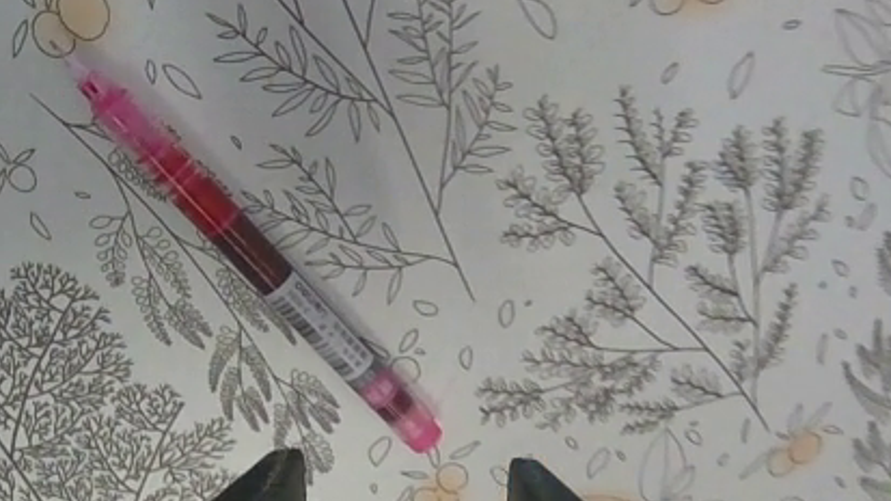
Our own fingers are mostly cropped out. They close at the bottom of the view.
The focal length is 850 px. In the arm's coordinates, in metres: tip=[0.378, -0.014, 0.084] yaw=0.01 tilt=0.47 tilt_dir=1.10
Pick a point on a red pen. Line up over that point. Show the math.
Red pen: pixel (141, 134)
Spot straight below the gripper: (351, 345)
Gap right in the image ≈ -0.042 m
Gap up in the image ≈ 0.049 m
Image right, in the arm's axes = (cos(yaw), sin(yaw)) = (cos(0.01), sin(0.01)) = (1.000, 0.010)
Image up, in the arm's axes = (-sin(yaw), cos(yaw)) = (-0.010, 1.000)
Move = gap right × image right + gap up × image up = -0.042 × (1.000, 0.010) + 0.049 × (-0.010, 1.000) = (-0.042, 0.049) m
Goal = tip + move = (0.378, -0.014) + (-0.042, 0.049) = (0.336, 0.035) m
Length of the move = √((-0.042)² + 0.049²) = 0.065 m
Lined up to begin with (within 0.02 m)? 0.065 ≥ 0.02, so no
